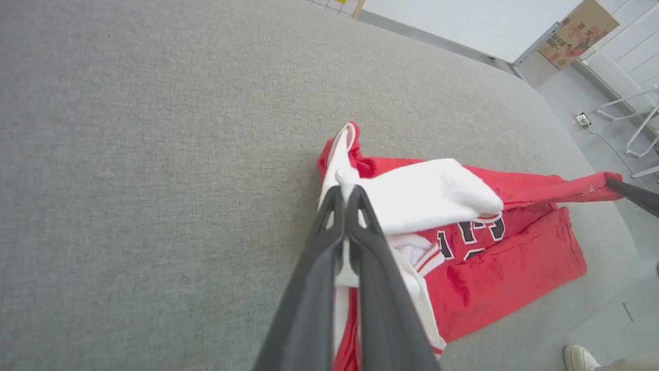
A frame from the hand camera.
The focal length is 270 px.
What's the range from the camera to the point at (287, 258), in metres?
Close to 0.193m.

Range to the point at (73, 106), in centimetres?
17.6cm, roughly.

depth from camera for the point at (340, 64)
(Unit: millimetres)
Estimated at 309mm.

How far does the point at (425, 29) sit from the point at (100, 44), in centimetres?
Around 132.0cm, point to point.

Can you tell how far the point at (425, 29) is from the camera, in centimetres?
It's 119.1cm away.

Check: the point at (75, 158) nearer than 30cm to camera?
Yes

